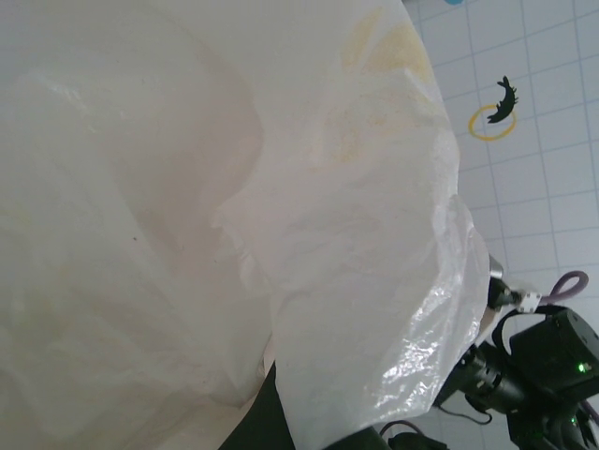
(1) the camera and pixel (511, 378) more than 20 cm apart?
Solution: Yes.
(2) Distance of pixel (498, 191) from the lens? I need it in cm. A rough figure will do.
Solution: Estimated at 70 cm.
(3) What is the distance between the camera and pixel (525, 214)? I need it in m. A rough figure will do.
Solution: About 0.69 m from the camera.
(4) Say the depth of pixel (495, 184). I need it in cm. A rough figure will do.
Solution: About 70 cm from the camera.
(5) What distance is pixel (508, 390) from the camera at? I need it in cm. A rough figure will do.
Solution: 34 cm.
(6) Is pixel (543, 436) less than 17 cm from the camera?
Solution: No.
